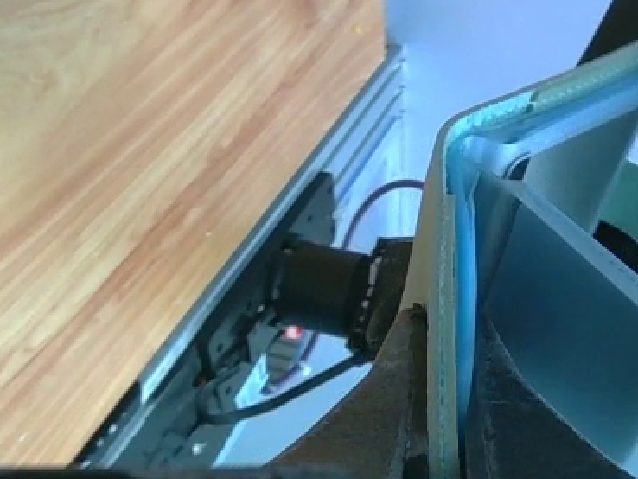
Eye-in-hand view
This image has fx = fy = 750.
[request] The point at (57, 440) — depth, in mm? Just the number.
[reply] 368
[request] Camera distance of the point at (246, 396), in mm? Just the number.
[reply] 539
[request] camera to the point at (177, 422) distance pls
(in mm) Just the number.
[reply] 469
